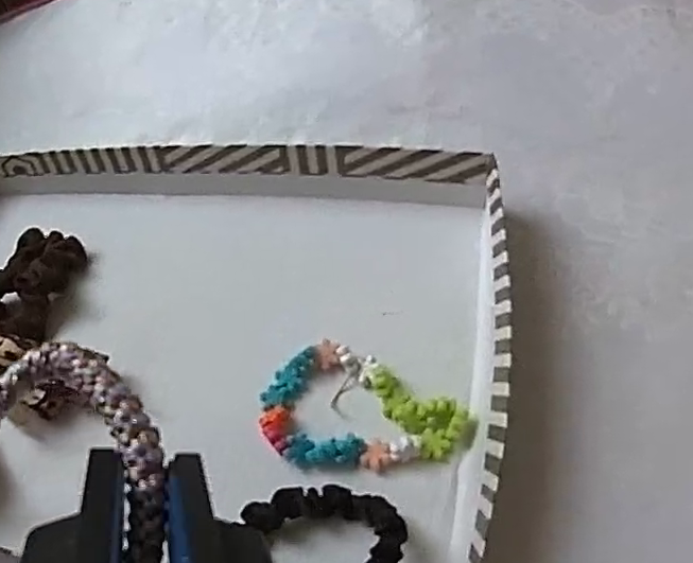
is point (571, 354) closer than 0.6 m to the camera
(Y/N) Y
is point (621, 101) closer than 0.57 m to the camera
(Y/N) Y
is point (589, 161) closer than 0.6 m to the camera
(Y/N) Y
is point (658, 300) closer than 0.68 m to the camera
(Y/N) Y
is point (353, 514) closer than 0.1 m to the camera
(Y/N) N
